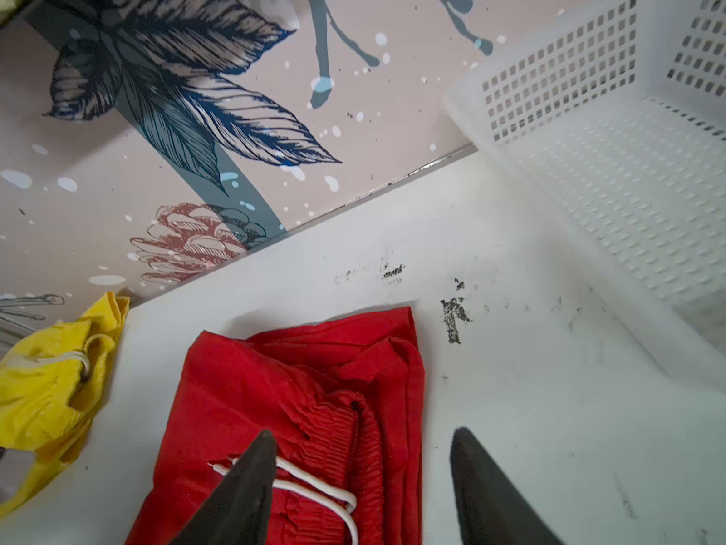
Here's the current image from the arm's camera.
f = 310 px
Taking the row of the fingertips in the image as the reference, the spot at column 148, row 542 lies below it.
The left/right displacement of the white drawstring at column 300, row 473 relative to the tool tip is 4.5 centimeters to the left.
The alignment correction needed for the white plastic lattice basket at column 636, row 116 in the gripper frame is 30.5 centimeters to the right and 7.6 centimeters up.
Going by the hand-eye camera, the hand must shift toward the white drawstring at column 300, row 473 down.
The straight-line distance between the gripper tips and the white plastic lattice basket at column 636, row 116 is 43.9 centimeters.
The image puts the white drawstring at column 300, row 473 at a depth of 22.5 centimeters.
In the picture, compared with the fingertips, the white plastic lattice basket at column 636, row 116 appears higher.
